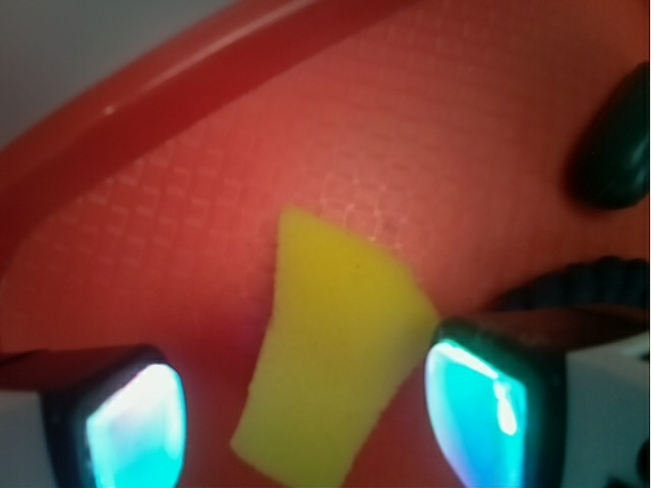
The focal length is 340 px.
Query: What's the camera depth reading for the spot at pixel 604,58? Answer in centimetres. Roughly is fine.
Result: 11
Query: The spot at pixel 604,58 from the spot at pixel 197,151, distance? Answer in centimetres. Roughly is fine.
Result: 16
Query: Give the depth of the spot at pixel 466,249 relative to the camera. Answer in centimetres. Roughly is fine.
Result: 11
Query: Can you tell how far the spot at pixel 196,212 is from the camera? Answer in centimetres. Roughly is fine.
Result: 11
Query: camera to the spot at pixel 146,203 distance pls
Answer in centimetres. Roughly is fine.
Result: 11
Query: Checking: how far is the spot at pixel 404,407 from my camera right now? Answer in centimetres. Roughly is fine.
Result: 11
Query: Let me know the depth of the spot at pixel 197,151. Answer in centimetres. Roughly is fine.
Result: 11
